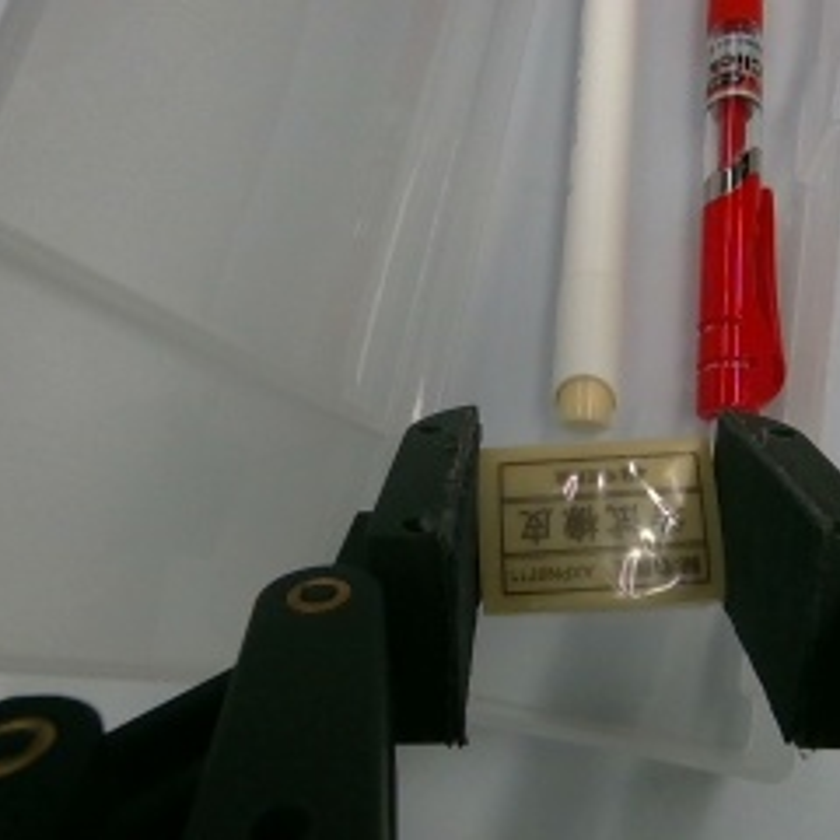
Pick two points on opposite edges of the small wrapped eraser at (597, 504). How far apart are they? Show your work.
Actual size ≈ 2.0 cm
Edges: (594, 447), (604, 608)
Apparent size = √((604 − 594)² + (608 − 447)²) = 161 px
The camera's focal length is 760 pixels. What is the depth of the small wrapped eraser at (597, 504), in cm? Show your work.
Distance = focal length × actual size / apparent size = 760 × 2.0 / 161 = 9.4 cm
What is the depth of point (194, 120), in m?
0.18
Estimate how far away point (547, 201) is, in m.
0.17
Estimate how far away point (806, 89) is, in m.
0.17
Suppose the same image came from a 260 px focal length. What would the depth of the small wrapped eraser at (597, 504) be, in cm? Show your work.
Distance = focal length × actual size / apparent size = 260 × 2.0 / 161 = 3.2 cm
